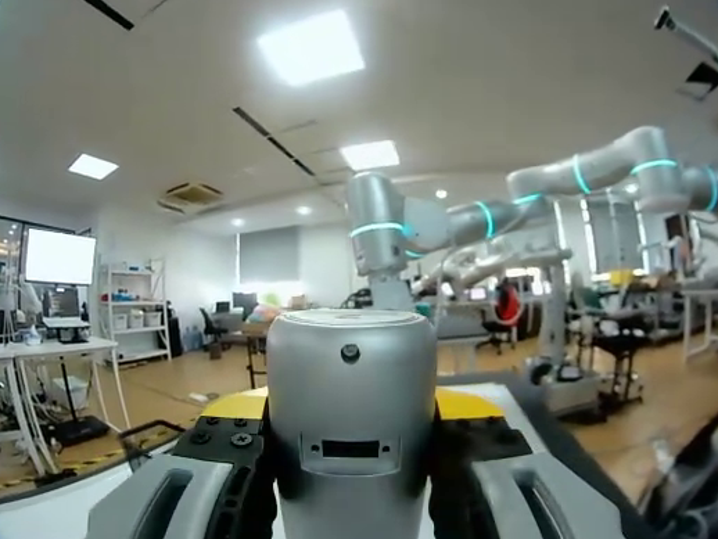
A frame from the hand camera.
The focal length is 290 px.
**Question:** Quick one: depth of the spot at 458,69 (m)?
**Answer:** 1.82

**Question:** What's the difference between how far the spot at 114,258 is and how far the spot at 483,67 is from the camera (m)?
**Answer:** 1.77

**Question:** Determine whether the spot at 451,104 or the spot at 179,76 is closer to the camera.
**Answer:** spot at 179,76

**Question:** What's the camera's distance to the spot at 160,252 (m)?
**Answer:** 4.42

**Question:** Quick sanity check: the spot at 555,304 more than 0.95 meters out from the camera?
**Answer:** Yes.

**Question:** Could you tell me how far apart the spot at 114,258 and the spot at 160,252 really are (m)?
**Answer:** 0.98

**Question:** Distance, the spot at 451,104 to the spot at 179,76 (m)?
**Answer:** 2.33

